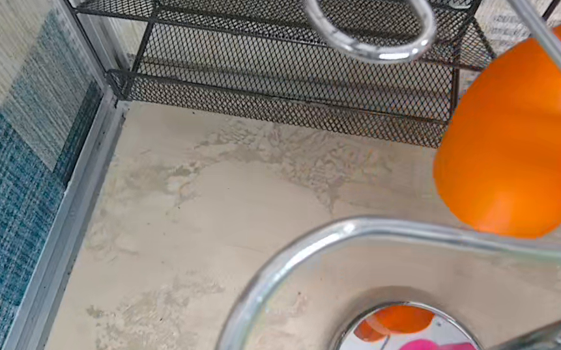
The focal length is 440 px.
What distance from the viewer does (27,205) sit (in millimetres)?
463

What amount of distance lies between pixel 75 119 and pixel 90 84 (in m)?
0.054

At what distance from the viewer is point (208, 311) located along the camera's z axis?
0.412 metres

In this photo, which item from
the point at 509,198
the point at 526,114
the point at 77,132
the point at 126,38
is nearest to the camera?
the point at 526,114

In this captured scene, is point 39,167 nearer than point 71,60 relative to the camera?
Yes

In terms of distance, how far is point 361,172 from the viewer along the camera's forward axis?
48.3 cm

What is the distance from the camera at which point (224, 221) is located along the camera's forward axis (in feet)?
1.499

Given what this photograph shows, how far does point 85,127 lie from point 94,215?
0.510 feet

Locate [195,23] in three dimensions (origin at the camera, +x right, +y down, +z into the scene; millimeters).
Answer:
(-89, -143, 453)

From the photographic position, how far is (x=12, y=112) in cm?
43.0

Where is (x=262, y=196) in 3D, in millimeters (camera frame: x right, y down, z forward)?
(-21, 22, 471)

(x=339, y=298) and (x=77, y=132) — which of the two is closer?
(x=339, y=298)

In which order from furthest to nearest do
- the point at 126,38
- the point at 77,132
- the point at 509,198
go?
the point at 77,132 → the point at 126,38 → the point at 509,198

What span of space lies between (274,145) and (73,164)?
25.9 centimetres

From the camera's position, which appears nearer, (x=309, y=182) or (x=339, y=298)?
(x=339, y=298)

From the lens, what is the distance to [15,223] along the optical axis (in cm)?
44.7

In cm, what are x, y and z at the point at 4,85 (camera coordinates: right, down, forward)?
(-26.5, -7.9, 41.4)

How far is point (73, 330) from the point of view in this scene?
404 millimetres

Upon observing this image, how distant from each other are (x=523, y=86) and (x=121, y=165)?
40.4 cm

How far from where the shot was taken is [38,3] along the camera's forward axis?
452 millimetres

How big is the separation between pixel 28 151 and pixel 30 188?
38mm

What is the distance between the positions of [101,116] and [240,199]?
9.53 inches

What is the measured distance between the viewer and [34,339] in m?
0.418
